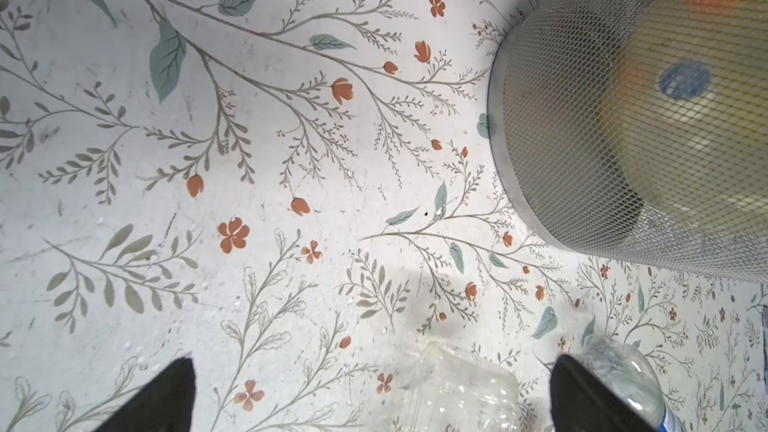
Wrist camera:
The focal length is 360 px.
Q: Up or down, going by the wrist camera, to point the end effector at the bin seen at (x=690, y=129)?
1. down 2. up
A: 2
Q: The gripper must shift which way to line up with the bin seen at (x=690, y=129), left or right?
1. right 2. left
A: 1
